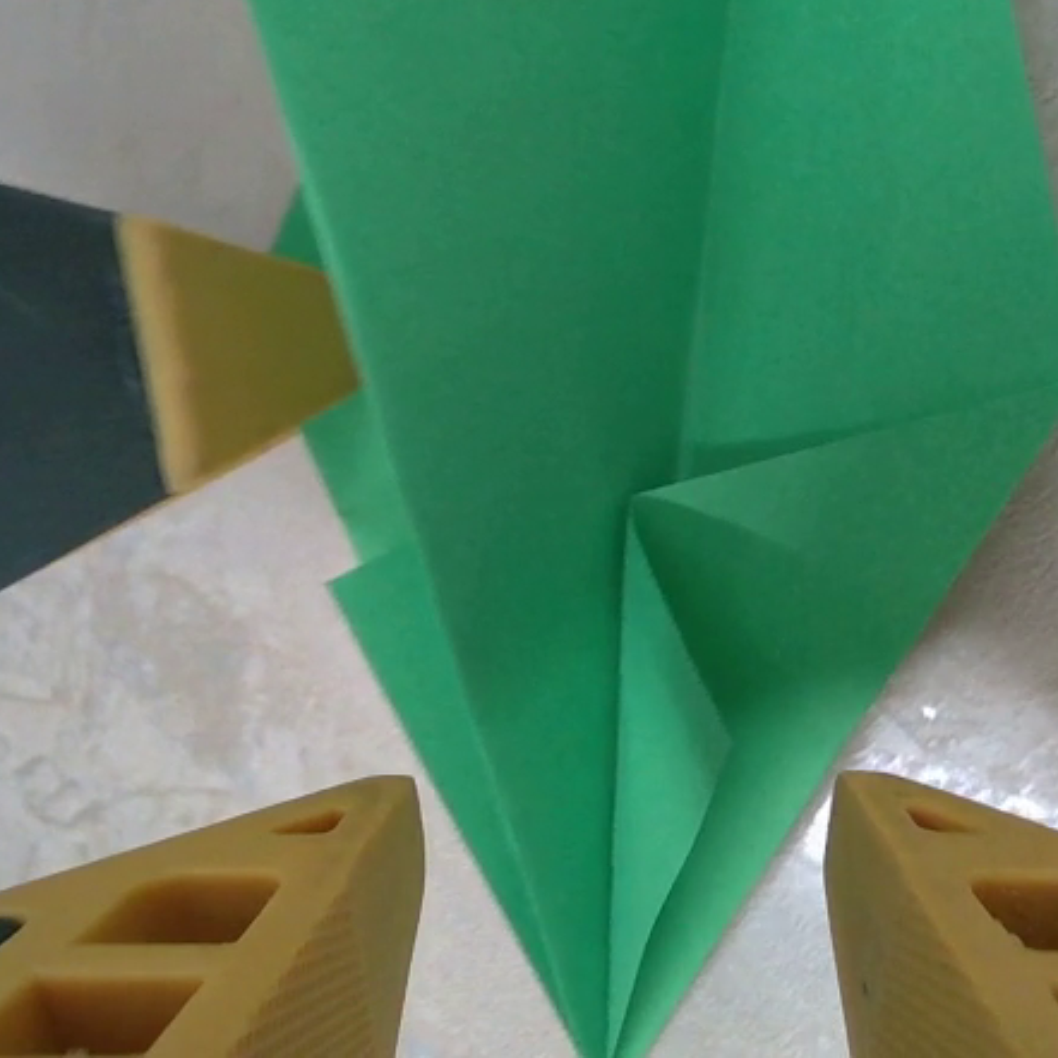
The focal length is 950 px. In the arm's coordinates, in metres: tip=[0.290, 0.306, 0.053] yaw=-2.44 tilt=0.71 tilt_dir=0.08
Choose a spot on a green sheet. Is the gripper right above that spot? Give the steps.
Green sheet: pixel (677, 212)
Spot straight below the gripper: (779, 725)
Gap right in the image ≈ -0.011 m
Gap up in the image ≈ 0.064 m
Image right, in the arm's axes = (cos(yaw), sin(yaw)) = (cos(-2.44), sin(-2.44)) = (-0.764, -0.645)
Image up, in the arm's axes = (-sin(yaw), cos(yaw)) = (0.645, -0.764)
Move = gap right * image right + gap up * image up = -0.011 * (-0.764, -0.645) + 0.064 * (0.645, -0.764) = (0.050, -0.042) m
Goal = tip + move = (0.290, 0.306) + (0.050, -0.042) = (0.340, 0.264) m
Distance to move = sqrt(0.050^2 + (-0.042)^2) = 0.065 m
Lined up (within 0.02 m)? 0.065 >= 0.02, so no
